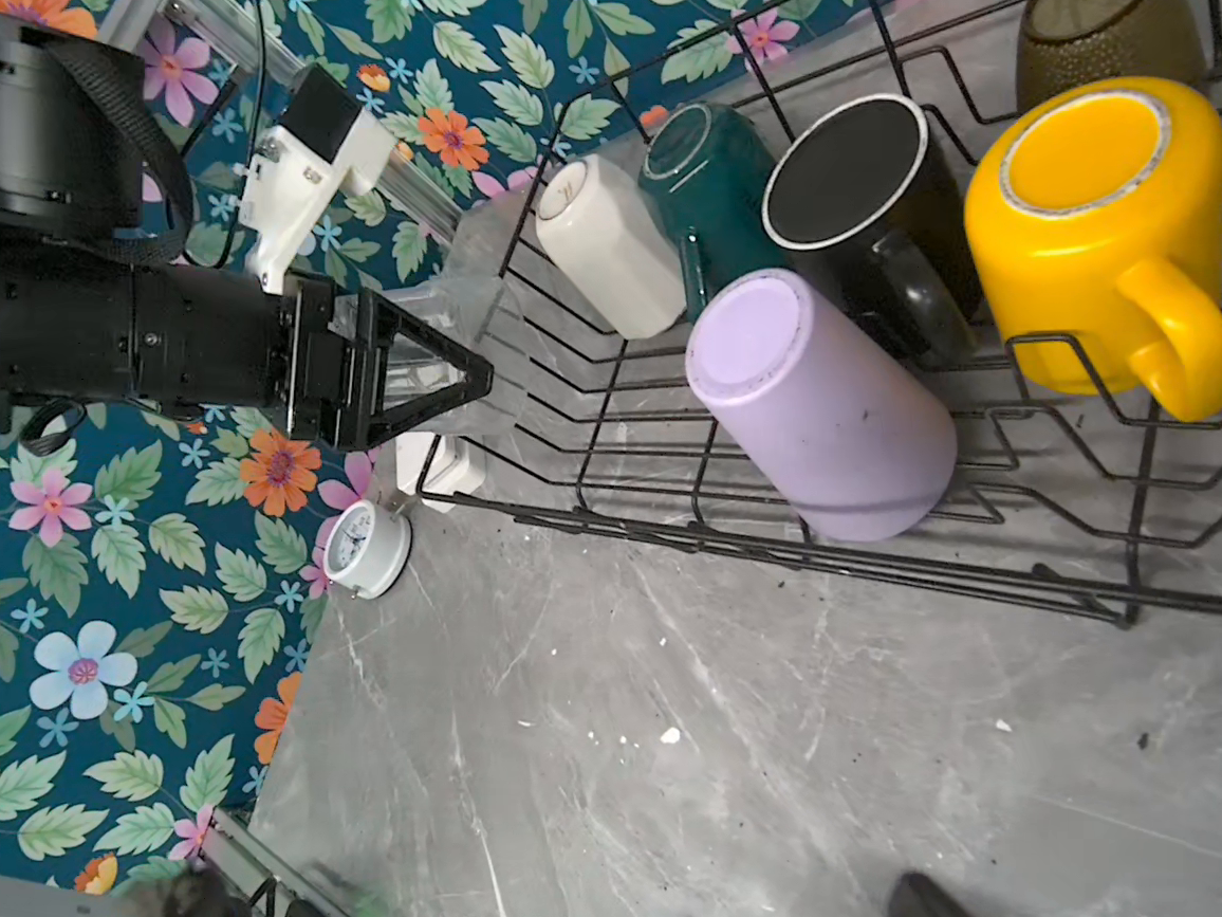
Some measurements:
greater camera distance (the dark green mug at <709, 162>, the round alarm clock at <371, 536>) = the round alarm clock
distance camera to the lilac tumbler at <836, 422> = 299 mm
